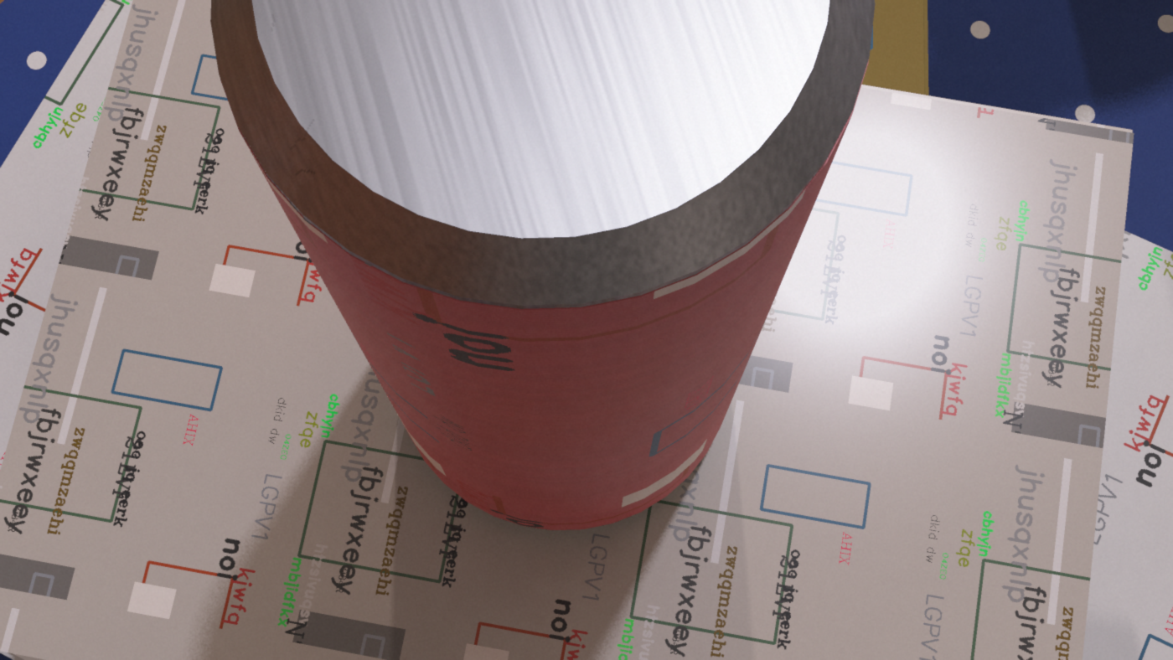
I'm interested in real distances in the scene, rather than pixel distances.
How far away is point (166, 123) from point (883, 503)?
13.3 cm

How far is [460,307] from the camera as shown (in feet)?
0.40

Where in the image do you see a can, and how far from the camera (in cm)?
[549,214], 11.6 cm

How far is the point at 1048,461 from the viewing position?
247mm

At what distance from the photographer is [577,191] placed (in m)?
0.12

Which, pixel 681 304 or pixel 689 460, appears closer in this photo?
pixel 681 304

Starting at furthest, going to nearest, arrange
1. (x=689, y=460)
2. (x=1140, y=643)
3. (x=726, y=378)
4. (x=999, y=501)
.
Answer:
(x=1140, y=643) → (x=999, y=501) → (x=689, y=460) → (x=726, y=378)

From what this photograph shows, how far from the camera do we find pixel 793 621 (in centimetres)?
24.0

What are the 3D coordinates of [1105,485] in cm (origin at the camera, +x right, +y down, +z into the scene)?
(9.8, 2.9, 29.7)

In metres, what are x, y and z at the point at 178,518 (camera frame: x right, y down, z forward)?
(-0.064, 0.029, 0.244)

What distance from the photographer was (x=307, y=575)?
242 millimetres

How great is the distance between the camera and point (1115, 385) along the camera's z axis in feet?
0.99

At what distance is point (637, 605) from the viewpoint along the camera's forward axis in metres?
0.24

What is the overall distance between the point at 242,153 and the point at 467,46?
14.9 cm

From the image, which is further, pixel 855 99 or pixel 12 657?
pixel 12 657

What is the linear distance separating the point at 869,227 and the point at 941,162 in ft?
0.06

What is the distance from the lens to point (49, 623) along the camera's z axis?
0.24m

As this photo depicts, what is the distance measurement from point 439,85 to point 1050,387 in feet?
0.52
